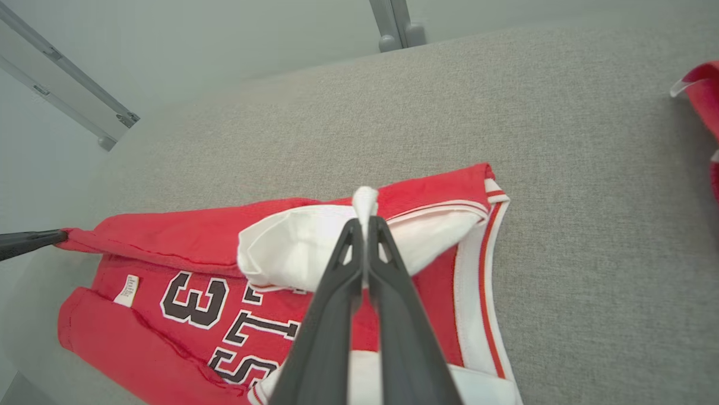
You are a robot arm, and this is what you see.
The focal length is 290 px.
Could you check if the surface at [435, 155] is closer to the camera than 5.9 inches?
No
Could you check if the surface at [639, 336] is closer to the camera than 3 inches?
No
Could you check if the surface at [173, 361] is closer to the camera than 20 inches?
Yes
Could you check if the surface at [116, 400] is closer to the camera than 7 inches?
No
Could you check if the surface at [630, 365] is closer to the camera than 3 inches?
No
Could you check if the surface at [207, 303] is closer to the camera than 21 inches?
Yes
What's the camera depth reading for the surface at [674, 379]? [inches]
The depth is 5.0 inches.
